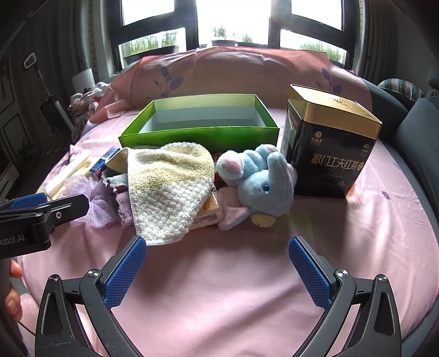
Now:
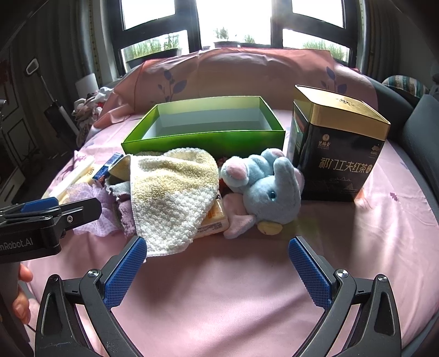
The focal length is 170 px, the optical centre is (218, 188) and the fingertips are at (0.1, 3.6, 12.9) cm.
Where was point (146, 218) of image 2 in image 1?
[144, 208]
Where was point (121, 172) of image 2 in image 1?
[118, 165]
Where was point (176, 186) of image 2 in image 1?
[173, 177]
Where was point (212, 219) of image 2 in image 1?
[207, 210]
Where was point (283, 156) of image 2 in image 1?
[277, 151]
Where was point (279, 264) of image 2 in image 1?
[272, 255]
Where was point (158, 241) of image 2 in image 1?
[155, 230]
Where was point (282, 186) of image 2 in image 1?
[275, 179]
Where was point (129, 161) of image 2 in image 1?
[126, 154]
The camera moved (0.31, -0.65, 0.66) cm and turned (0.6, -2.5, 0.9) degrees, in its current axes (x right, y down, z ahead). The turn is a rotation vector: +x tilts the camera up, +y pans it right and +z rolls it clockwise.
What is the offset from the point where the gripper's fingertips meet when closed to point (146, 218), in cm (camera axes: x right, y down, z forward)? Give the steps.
In image 1: (144, 208)
Lens distortion: small
Without the rotation = (144, 208) rotated by (-0.6, 2.5, -0.9) degrees = (153, 211)
Parallax in x = 153 - 146 = 7 px, too small to triangulate
Estimated depth: about 15.3 cm
Right of the camera: about -6.9 cm
Down from the camera: about 3.0 cm
From the fingertips = (right, down, depth) - fingertips = (-6.9, 3.0, 15.3) - (0.1, 3.6, 12.9) = (-7.0, -0.6, 2.4) cm
Would the fingertips close on that exact spot? no
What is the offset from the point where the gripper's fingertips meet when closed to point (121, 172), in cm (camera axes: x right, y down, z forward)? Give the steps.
In image 1: (118, 165)
Lens distortion: too large to triangulate
Estimated depth: about 22.8 cm
Right of the camera: about -14.8 cm
Down from the camera: about -2.4 cm
From the fingertips = (right, down, depth) - fingertips = (-14.8, -2.4, 22.8) - (0.1, 3.6, 12.9) = (-14.9, -6.0, 9.9) cm
Would the fingertips close on that exact spot? no
